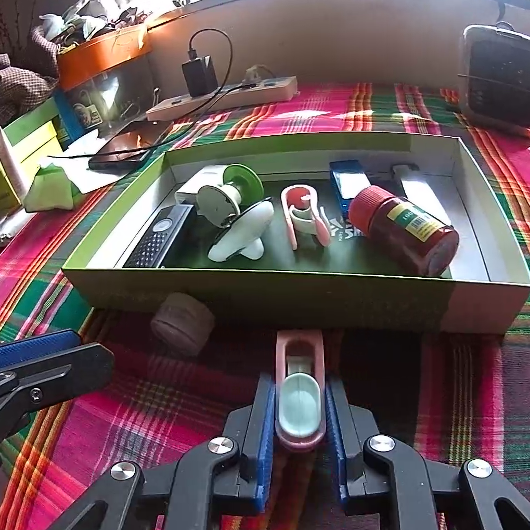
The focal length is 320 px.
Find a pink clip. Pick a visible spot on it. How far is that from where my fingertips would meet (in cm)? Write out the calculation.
Where the fingertips would meet: at (298, 390), depth ≈ 12.9 cm
Pink clip: at (299, 349), depth ≈ 11.9 cm
Forward = object depth − fingertip depth = 11.9 − 12.9 = -1.0 cm
Right of the fingertips ≈ 0.0 cm
Down from the fingertips ≈ -1.9 cm
Total distance = √(forward² + right² + down²) = √((-1.0)² + 0.0² + (-1.9)²) = 2.1 cm
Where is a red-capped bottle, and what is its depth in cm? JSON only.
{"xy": [423, 243], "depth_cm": 13.5}
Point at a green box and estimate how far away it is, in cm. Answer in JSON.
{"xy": [291, 288], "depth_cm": 13.0}
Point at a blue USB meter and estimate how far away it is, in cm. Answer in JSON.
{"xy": [348, 178], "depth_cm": 20.0}
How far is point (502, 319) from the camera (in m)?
0.123
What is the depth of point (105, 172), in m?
0.305
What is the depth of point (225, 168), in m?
0.224
